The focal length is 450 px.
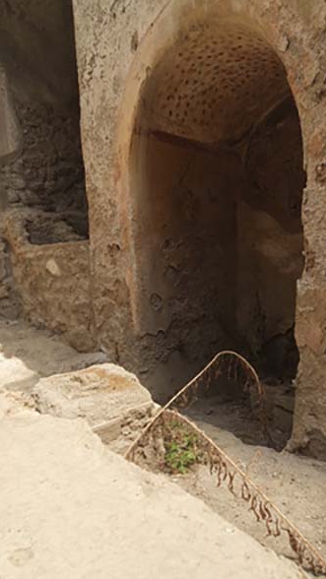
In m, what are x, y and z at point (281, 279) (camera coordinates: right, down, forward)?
(1.21, -0.09, 4.49)

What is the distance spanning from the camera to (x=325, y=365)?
219cm

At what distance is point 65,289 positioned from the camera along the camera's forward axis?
13.9 ft

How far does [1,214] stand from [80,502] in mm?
4390

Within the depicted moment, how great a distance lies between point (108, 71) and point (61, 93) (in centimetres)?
206

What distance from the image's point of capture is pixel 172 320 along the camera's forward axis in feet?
12.3

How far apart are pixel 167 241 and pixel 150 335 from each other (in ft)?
2.56

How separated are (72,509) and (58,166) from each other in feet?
16.4

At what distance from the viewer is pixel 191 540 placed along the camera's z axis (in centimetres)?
85

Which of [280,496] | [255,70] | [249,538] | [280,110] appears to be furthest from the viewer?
[280,110]

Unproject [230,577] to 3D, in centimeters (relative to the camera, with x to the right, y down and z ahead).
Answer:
(12, 52, 73)

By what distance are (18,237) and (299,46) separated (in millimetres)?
3338

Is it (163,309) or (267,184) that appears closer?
(163,309)

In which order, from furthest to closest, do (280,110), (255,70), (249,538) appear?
1. (280,110)
2. (255,70)
3. (249,538)

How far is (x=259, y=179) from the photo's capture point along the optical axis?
15.2 feet

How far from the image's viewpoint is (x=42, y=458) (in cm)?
125

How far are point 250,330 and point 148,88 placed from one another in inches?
93.6

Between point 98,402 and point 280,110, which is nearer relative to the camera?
point 98,402

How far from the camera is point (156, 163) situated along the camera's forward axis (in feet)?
11.9

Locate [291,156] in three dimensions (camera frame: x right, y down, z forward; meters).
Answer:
(1.26, -1.28, 4.46)

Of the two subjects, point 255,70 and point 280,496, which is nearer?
point 280,496

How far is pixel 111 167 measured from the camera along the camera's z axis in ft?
12.1

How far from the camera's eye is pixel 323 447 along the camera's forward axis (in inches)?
86.1
